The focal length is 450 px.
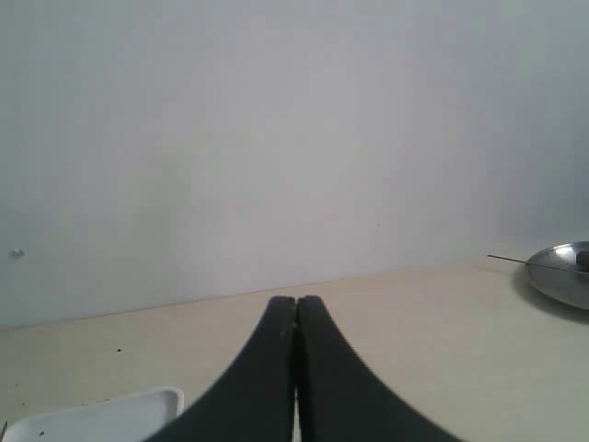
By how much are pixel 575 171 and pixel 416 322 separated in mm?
333

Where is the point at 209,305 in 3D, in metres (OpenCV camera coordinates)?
(-0.125, 0.155, 0.682)

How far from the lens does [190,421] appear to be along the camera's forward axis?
0.065m

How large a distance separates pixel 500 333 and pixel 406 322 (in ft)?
0.346

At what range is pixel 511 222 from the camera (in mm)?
683

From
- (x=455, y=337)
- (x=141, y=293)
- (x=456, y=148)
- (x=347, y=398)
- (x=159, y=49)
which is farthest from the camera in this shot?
(x=141, y=293)

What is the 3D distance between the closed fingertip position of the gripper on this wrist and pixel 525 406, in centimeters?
39.2

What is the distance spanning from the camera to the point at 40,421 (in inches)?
19.21

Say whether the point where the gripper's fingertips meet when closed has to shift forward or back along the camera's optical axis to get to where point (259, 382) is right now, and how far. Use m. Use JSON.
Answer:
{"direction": "back", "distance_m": 0.043}

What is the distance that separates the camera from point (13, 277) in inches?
26.80

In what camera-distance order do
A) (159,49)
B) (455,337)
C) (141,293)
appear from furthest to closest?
(141,293), (159,49), (455,337)

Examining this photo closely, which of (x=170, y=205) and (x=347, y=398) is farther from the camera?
(x=170, y=205)

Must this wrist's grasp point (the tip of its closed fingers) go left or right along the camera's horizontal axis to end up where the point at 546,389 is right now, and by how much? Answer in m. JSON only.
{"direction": "right", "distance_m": 0.237}

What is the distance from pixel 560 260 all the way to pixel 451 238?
14.6 centimetres

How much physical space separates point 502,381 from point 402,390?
0.096 m

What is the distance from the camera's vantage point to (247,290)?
705 millimetres

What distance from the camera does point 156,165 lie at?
0.629 metres

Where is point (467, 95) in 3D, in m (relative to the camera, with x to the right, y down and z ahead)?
(0.234, -0.144, 0.614)

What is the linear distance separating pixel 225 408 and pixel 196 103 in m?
0.569

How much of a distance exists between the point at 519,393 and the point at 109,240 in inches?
21.60

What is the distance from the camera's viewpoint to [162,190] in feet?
2.108

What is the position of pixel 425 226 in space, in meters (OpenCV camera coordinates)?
(0.199, 0.037, 0.680)

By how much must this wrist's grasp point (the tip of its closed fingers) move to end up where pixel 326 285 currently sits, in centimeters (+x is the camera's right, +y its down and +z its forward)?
(4.9, 9.3, 56.6)

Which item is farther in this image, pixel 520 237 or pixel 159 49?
pixel 520 237

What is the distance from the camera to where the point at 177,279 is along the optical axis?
694 millimetres

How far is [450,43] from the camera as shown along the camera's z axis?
0.590 metres
